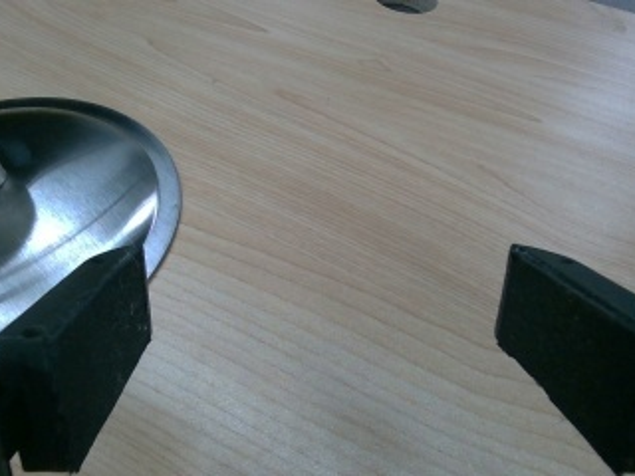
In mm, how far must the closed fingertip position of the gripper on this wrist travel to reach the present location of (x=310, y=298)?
57

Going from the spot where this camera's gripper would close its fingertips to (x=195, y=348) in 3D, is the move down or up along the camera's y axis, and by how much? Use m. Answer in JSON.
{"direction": "down", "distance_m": 0.032}

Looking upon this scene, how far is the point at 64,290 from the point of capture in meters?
0.072

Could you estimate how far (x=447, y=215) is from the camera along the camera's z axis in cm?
20.1

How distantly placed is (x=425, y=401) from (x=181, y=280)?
99mm

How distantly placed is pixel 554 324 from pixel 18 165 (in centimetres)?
20.0

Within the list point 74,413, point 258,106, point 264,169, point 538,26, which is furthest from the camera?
point 538,26

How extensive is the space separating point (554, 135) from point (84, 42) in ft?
0.906

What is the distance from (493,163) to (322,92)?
0.099 metres

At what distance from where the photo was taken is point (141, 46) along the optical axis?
0.823 feet

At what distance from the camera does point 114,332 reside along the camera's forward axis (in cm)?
7.8

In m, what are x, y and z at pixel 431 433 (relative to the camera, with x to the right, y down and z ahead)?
(0.037, 0.064, 0.144)

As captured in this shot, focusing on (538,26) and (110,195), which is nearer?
(110,195)

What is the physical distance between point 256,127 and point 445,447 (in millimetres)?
164

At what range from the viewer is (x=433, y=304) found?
17.3 centimetres

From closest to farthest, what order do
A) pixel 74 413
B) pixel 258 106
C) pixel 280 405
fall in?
pixel 74 413 < pixel 280 405 < pixel 258 106

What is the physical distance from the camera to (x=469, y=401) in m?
0.151

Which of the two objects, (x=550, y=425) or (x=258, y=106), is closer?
(x=550, y=425)

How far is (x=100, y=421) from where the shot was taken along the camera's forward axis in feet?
0.241

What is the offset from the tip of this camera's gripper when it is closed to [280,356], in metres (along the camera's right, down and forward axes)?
(-0.014, 0.035, 0.039)

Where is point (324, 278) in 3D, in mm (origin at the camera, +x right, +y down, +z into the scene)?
(2, 16, 173)

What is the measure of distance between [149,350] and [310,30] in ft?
0.748

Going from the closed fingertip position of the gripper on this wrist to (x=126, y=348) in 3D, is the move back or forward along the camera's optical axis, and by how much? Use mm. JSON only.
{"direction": "back", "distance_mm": 29}

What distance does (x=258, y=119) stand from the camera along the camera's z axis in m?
0.224

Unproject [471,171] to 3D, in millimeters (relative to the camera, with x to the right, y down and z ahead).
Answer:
(76, -33, 221)

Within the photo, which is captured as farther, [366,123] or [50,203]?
[366,123]

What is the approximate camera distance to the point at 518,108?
0.847ft
